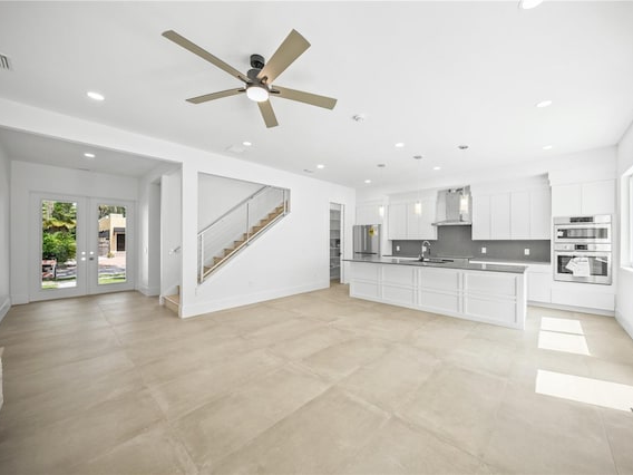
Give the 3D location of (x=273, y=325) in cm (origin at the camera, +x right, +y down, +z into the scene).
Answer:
(-68, 141, 445)

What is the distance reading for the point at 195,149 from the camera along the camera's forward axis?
5.15 meters

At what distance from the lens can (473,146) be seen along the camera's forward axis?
183 inches

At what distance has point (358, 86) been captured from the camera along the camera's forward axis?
2892 mm

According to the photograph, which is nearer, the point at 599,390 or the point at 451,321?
the point at 599,390

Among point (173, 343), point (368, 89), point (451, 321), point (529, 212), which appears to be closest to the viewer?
point (368, 89)

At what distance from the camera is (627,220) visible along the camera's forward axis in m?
4.15

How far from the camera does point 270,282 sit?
252 inches

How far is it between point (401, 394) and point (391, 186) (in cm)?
643

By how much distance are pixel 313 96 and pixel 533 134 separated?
12.4ft

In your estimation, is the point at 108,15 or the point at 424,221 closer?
the point at 108,15

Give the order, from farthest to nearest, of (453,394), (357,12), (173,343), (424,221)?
(424,221), (173,343), (453,394), (357,12)

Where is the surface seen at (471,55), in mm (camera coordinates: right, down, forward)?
(1368, -1597, 2333)

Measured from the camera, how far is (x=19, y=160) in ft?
20.3

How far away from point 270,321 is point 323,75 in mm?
3678

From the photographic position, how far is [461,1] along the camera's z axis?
182 cm

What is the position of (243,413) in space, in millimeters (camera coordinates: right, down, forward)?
(-576, 1401, 2207)

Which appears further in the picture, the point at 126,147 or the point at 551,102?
the point at 126,147

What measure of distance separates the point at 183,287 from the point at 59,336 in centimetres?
167

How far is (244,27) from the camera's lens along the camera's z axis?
212 cm

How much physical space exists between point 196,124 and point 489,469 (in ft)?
15.6

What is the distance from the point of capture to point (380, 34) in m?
2.14

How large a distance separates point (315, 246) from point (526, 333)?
16.1 ft
